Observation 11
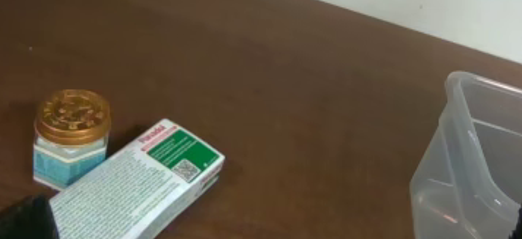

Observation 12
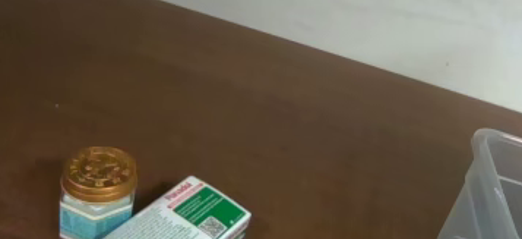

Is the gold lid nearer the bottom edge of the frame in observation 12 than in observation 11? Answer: yes
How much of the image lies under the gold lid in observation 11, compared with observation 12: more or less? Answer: more
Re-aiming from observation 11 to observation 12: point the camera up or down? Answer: up
